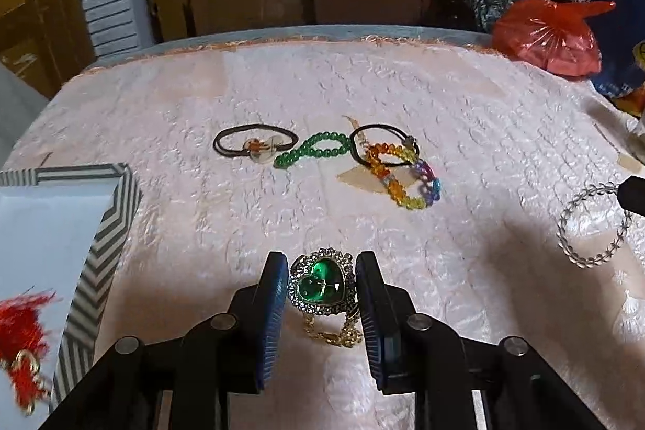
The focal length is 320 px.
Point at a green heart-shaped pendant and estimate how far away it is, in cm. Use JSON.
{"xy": [324, 286], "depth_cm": 11.6}
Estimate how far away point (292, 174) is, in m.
0.271
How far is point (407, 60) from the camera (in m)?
0.436
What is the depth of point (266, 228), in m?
0.231
